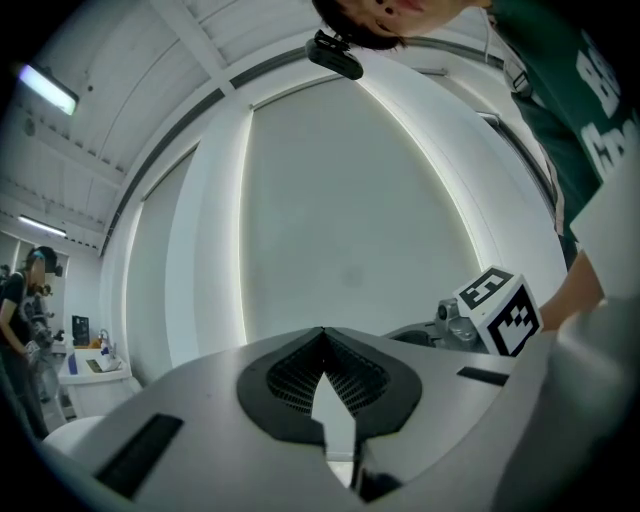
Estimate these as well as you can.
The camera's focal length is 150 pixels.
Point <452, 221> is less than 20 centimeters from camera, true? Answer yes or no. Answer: no
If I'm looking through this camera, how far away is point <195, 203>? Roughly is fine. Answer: ~44 centimeters
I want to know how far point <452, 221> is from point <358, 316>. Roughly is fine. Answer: ~39 centimeters
